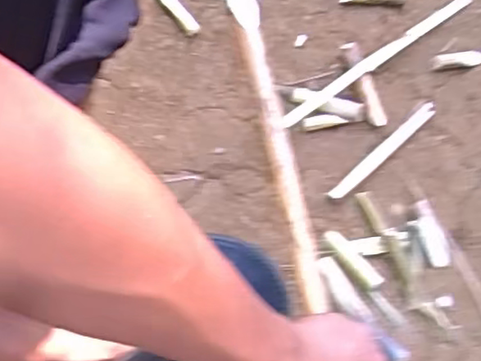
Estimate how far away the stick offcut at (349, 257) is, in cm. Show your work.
Edges: (324, 232), (377, 289)
True size ≈ 6.8 cm
Apparent size = √((377 - 324)² + (289 - 232)²) = 78 px
Focal length ≈ 630 px
Distance from the camera = focal length · true size / apparent size = 630 · 6.8 / 78 = 54.9 cm
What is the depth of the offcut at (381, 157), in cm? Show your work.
Edges: (331, 200), (433, 103)
True size ≈ 13.0 cm
Apparent size = √((433 - 331)² + (200 - 103)²) = 141 px
Distance from the camera = focal length · true size / apparent size = 630 · 13.0 / 141 = 58.1 cm
